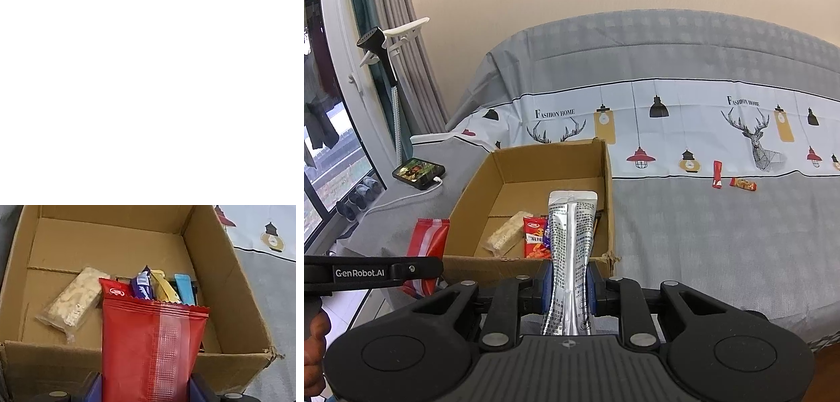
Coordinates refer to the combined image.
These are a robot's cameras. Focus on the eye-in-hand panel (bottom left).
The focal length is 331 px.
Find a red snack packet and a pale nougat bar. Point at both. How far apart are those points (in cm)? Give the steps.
Red snack packet: at (151, 358), depth: about 14.8 cm
Pale nougat bar: at (74, 303), depth: about 40.5 cm
Difference in the image plane: about 9.6 cm
Depth difference = 40.5 - 14.8 = 25.7 cm
Total distance = sqrt(difference in the image plane^2 + depth difference^2) = sqrt(9.6^2 + 25.7^2) = 27.4 cm
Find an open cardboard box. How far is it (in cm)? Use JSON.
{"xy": [49, 251], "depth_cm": 49.4}
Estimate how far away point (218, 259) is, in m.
0.48
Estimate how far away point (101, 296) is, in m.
0.44
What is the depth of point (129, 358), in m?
0.15
